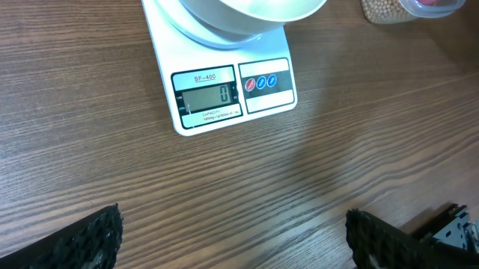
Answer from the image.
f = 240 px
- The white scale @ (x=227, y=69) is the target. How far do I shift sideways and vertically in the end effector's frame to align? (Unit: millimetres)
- left: 13 mm, then up: 22 mm
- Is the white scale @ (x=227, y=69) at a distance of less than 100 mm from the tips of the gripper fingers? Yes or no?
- no
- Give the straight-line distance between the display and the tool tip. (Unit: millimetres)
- around 167 mm
